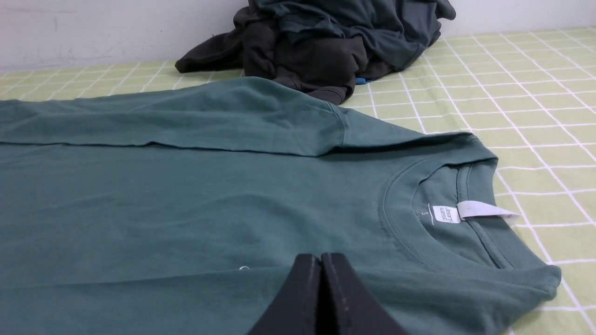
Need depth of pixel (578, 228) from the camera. 13.2 inches.
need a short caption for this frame Green garment spread on a table
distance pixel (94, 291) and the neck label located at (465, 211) 11.8 inches.
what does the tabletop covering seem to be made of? It looks like pale wood or bamboo-style slats, or a mat of them.
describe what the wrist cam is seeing A dark green garment lies partly folded on a pale slatted surface, with dark fabric heaped behind it and dark gripper tips at the bottom edge.
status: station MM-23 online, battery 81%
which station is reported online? MM-23
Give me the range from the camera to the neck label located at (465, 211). 13.9 inches.
